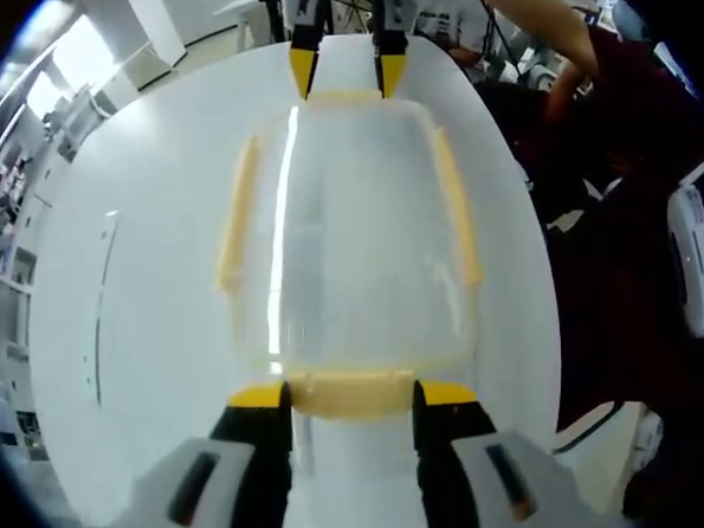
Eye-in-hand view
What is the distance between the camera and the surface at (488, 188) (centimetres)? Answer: roughly 23.4 centimetres
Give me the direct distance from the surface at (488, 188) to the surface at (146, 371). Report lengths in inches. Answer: roughly 16.8 inches
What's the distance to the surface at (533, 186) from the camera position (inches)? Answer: roughly 14.4 inches
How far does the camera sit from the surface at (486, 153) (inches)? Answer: roughly 9.9 inches
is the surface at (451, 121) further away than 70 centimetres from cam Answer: no
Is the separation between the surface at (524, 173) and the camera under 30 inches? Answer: yes
